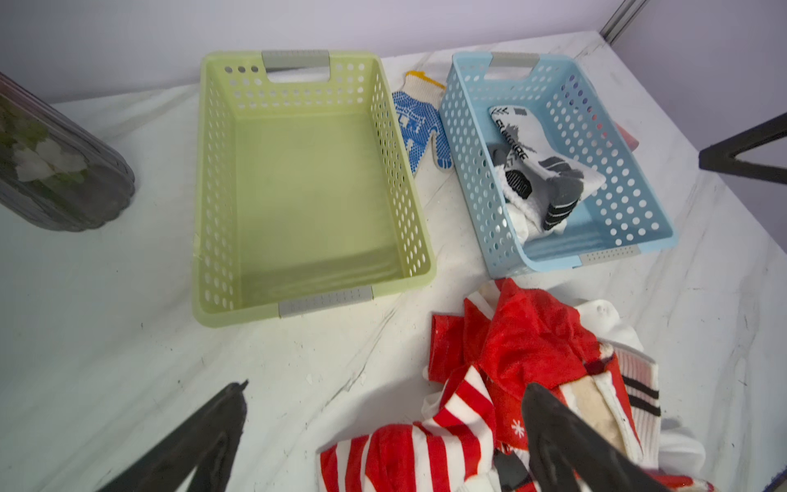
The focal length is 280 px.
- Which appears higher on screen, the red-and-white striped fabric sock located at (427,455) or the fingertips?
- In the picture, the fingertips appear higher than the red-and-white striped fabric sock located at (427,455).
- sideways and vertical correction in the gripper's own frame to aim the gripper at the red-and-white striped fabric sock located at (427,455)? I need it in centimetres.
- Shift 3 cm right and 16 cm down.
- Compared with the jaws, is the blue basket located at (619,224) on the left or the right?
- From what I can see, right.
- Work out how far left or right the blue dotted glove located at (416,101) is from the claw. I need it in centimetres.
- It comes to 5 cm right.
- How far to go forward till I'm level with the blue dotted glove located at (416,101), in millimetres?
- Close to 425 mm.
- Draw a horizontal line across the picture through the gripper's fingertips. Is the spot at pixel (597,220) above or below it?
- The spot at pixel (597,220) appears above the gripper's fingertips in the picture.
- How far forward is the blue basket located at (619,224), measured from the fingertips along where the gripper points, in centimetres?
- Close to 29 cm.
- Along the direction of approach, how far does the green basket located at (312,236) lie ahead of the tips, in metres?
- The green basket located at (312,236): 0.24 m.
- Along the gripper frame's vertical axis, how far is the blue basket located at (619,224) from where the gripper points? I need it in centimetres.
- It's 6 cm down in the gripper's frame.
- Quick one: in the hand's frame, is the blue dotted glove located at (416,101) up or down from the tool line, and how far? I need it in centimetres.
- Shift 8 cm up.
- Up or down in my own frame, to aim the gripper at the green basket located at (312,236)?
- You'd move down.
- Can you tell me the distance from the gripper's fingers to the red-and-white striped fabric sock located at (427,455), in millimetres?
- It's 172 mm.
